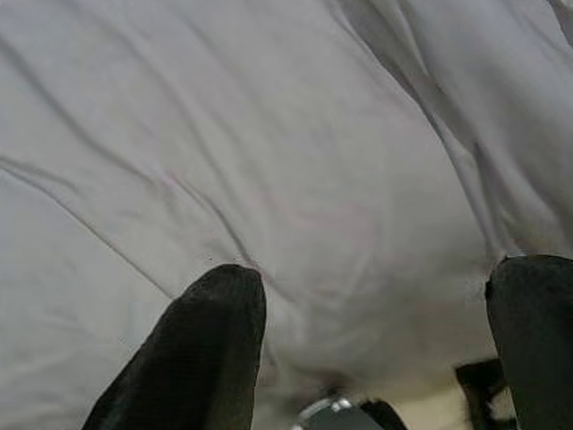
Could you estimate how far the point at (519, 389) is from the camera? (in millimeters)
About 83 mm from the camera.
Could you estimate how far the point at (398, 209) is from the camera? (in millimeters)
About 302 mm from the camera.
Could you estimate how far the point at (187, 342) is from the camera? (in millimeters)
About 73 mm from the camera.
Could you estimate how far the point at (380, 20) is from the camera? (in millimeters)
About 318 mm from the camera.
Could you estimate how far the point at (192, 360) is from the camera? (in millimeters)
About 69 mm from the camera.
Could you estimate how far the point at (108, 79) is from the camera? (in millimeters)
About 309 mm from the camera.
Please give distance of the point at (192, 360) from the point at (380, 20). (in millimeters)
They're about 291 mm apart.
